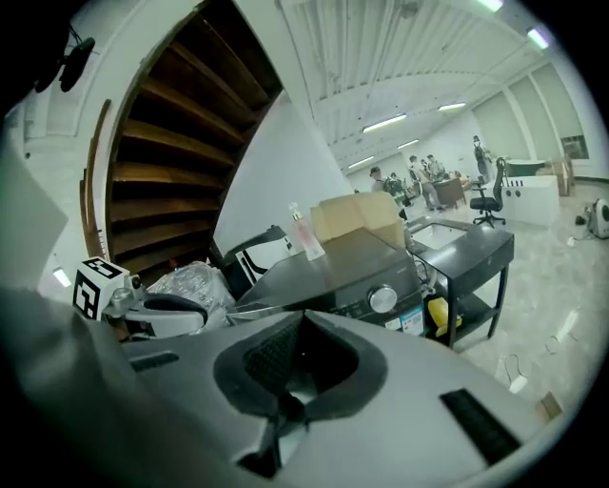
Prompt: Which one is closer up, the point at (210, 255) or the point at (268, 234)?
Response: point at (268, 234)

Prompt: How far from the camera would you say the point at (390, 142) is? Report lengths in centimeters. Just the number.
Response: 388.3

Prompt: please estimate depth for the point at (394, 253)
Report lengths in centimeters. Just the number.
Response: 32.5

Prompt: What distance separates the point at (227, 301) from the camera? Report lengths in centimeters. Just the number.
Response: 74.8

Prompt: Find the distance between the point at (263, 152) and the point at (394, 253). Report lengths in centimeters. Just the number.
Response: 161.7

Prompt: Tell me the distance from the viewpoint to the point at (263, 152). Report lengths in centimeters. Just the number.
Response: 139.2

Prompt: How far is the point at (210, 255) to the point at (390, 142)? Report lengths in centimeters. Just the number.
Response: 601.8

